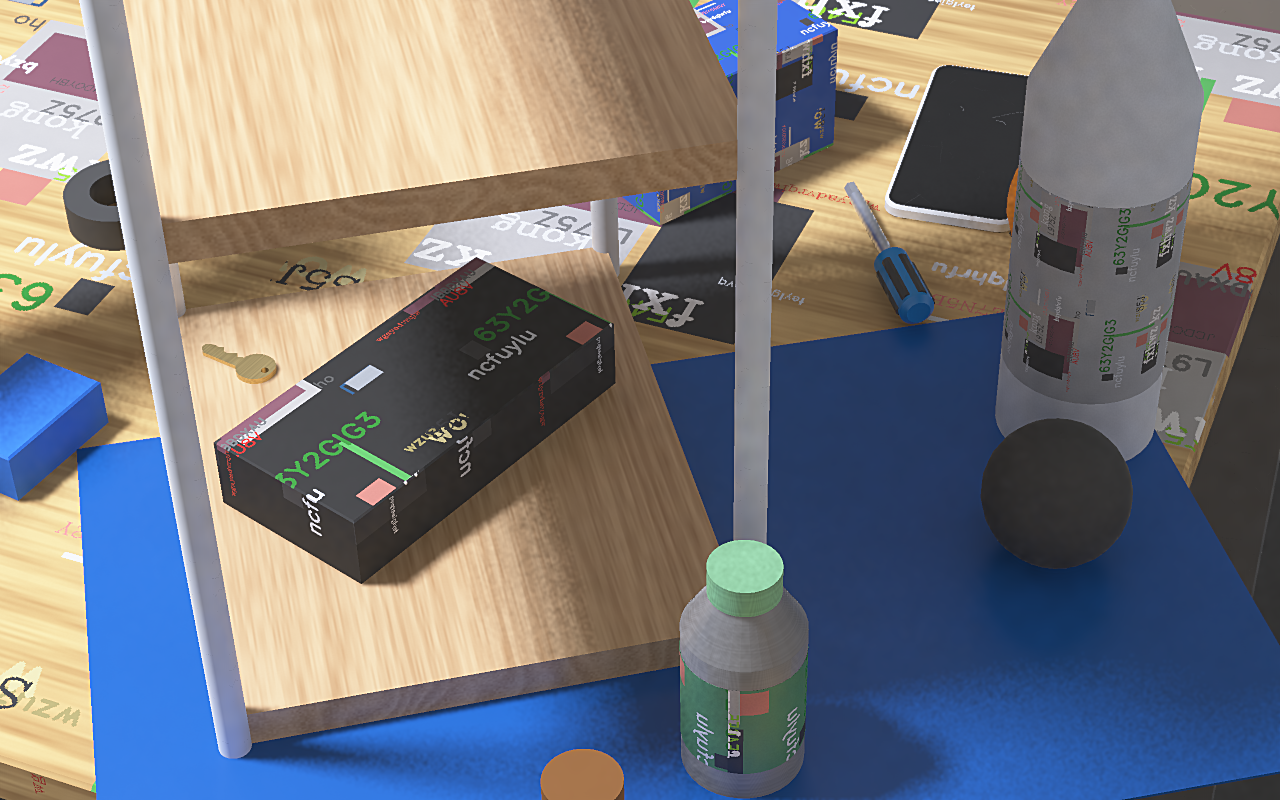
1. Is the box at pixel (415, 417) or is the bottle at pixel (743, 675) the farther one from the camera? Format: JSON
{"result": "box"}
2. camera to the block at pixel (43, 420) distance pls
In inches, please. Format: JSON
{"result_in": 45.9}
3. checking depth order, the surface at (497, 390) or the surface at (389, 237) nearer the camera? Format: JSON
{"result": "surface at (497, 390)"}
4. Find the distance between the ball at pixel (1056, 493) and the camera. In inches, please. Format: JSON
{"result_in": 42.1}
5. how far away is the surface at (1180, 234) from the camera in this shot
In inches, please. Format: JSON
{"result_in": 43.3}
